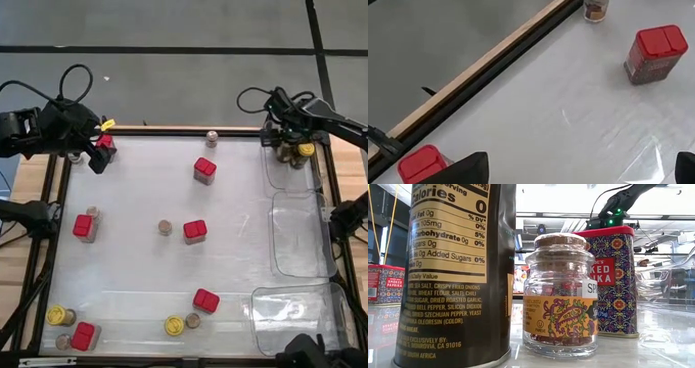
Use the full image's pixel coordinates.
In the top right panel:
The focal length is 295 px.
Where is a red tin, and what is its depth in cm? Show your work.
Location: (422, 166)
Endpoints: (400, 175), (441, 153)
Apparent size = √((441 - 400)² + (175 - 153)²) = 47 px
True size ≈ 5.0 cm
Depth = focal length · true size / apparent size = 295 · 5.0 / 47 = 31.4 cm
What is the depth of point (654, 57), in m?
0.400
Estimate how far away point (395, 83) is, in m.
1.423
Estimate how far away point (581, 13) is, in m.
0.522
